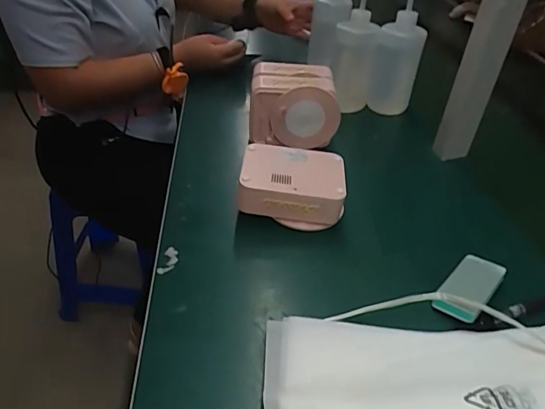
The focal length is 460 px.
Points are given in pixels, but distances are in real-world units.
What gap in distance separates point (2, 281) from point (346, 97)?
1.832 meters

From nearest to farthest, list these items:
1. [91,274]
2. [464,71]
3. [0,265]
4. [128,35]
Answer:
[464,71]
[128,35]
[91,274]
[0,265]

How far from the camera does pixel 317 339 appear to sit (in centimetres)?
41.7

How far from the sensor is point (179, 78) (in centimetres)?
81.6

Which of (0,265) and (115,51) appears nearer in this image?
(115,51)

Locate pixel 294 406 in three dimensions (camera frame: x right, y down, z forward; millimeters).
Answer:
(16, 149, 339)

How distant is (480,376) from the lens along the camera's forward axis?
366 millimetres

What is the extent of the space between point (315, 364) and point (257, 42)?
763 mm

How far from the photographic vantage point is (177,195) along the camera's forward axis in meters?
0.618

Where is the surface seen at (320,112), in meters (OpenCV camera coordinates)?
(0.069, -0.133, 0.665)

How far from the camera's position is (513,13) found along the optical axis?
0.576 m

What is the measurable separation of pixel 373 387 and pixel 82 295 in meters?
1.017

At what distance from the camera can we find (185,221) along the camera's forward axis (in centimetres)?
56.0

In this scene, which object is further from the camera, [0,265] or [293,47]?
[0,265]

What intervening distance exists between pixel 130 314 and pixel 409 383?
99.1 centimetres

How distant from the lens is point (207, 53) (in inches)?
35.14

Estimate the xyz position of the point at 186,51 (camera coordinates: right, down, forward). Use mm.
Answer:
(-171, -303, 899)

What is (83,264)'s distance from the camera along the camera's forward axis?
4.832ft

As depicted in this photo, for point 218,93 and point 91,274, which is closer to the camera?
point 218,93

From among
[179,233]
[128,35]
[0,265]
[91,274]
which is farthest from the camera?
[0,265]

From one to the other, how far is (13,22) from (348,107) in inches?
23.27

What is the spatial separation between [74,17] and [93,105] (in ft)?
0.558

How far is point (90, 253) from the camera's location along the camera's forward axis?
58.73 inches
